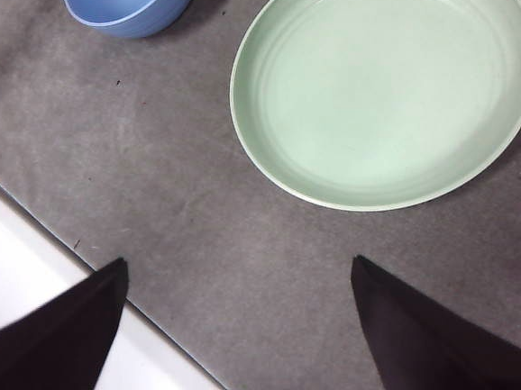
Prompt: With pixel x increasing to the right, is the plate at [377, 79]'s x-coordinate minus the image centre's x negative or positive?
Response: positive

Prompt: Should the camera swing right or left to carry the plate at [377, 79] away from the centre of the view?
Response: left

